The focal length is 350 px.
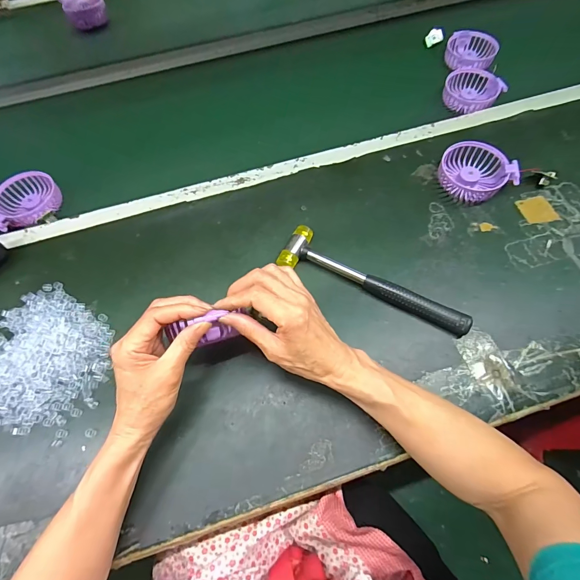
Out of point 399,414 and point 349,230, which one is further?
point 349,230

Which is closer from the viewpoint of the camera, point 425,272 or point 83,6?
point 425,272

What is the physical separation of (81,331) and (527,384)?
51.6cm

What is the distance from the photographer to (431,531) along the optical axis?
0.90 m

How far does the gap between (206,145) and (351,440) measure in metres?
0.51

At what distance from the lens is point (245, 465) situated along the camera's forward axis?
1.177 ft

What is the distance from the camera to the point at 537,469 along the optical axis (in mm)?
305

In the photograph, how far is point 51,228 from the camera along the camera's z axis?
0.51 meters

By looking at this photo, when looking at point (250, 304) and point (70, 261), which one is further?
point (70, 261)

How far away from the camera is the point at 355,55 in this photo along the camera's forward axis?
652 millimetres

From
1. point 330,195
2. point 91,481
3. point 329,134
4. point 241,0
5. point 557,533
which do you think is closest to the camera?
point 557,533

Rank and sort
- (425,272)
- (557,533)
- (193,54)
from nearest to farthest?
(557,533) → (425,272) → (193,54)

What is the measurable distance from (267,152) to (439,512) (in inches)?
37.59

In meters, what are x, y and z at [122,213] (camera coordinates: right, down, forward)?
(-0.248, -0.113, 0.515)

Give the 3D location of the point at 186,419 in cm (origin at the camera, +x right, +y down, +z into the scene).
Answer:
(-11.3, 14.2, 38.1)

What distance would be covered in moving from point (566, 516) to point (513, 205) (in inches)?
14.96

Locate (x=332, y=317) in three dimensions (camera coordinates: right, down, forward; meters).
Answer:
(0.052, 0.034, 0.424)

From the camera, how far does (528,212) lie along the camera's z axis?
0.48 m

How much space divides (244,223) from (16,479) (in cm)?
38.3

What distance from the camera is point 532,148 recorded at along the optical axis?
53.3 centimetres

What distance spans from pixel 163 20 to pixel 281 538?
111.2 cm

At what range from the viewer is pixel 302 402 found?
38.2 cm

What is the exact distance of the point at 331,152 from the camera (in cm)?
55.2
